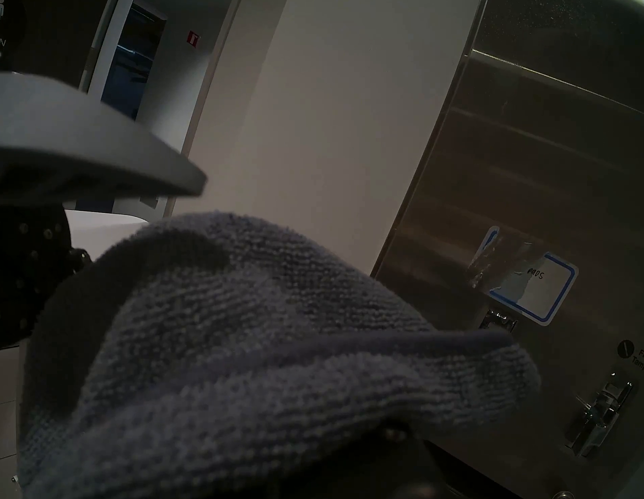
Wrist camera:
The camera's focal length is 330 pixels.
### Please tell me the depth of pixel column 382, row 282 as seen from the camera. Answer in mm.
350 millimeters

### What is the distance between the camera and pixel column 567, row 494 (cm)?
25.7 centimeters

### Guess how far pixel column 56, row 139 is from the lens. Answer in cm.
5.5 centimeters

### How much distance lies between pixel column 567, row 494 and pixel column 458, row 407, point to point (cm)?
33.8 centimeters

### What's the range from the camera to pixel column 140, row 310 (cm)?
6.0 centimeters

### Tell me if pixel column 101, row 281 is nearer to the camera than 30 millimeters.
No

